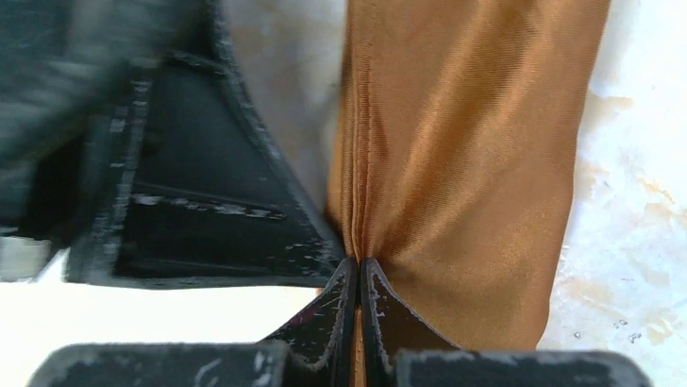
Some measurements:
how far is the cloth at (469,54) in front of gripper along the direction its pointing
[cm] 4.8 cm
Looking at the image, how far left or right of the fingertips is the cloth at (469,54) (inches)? 1.5 in to the right
